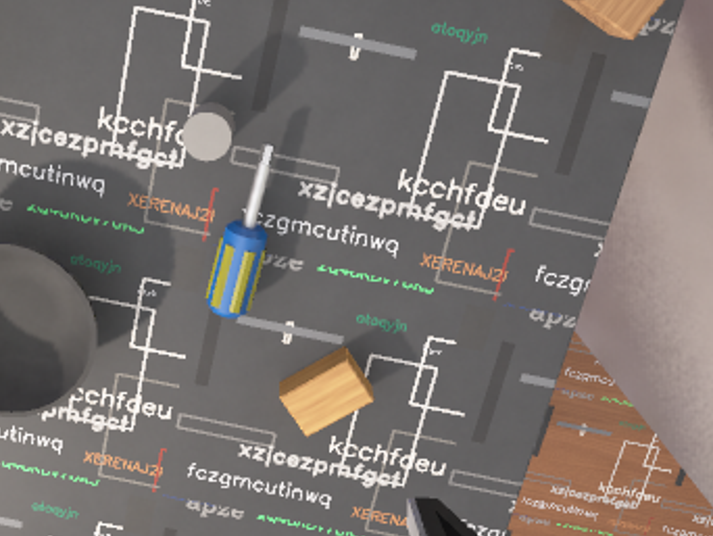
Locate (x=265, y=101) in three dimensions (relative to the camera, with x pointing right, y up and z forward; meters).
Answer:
(-0.046, 0.084, 0.423)

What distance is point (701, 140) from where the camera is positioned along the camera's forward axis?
1.046 metres

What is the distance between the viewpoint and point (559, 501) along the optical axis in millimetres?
1519

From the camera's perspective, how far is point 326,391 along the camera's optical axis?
18.17 inches

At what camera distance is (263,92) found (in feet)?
1.382

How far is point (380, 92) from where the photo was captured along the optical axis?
0.427 m

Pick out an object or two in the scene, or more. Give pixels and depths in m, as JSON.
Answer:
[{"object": "bowl", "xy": [5, 328], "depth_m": 0.450}, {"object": "cap", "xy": [209, 132], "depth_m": 0.398}, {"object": "screwdriver", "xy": [240, 251], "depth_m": 0.426}, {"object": "block", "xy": [326, 391], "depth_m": 0.461}]

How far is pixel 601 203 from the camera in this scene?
1.499 ft

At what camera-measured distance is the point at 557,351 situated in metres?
0.485

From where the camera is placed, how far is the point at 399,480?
1.660 feet
